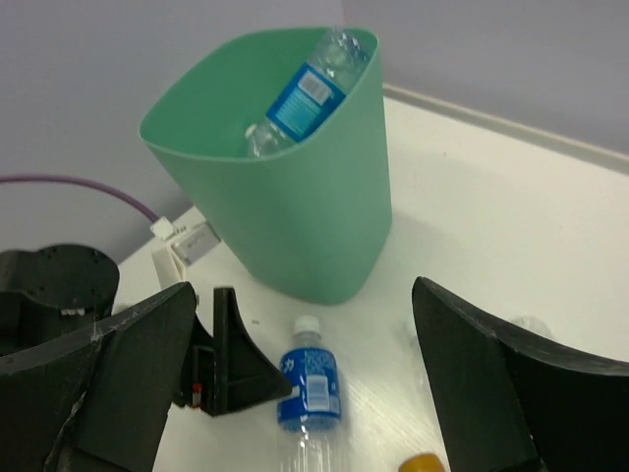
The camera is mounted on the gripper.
Guess how far pixel (x=530, y=213) is from the lens. In millimeters, please. Roughly is fine.
Answer:
507
What's the depth of pixel (x=527, y=53) in this frame (millimeters)? Roughly is fine.
Answer:
538
How far from the camera would you say pixel (x=434, y=27) is (millimeters)? Roughly is fine.
Answer:
623
So how far is pixel (x=16, y=269) from pixel (x=415, y=353) (millimeters)? Roughly is fine.
Answer:
367
Estimate the camera's range to pixel (x=16, y=269). In millimeters, please. Roughly is fine.
Answer:
227
What's the depth of pixel (x=441, y=326) in this frame (millimeters)? Roughly is fine.
Answer:
114
